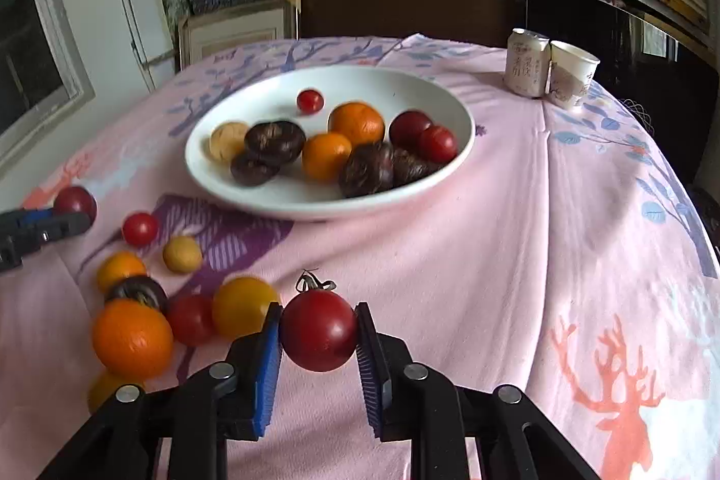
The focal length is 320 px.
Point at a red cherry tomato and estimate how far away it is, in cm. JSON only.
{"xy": [319, 330], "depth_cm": 10.1}
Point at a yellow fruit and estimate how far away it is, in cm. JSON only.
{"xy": [243, 306], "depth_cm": 14.6}
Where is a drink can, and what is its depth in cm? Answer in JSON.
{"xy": [527, 63], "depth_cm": 29.9}
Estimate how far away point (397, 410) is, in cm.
6.9
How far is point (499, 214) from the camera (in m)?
0.200
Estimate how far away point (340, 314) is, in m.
0.104
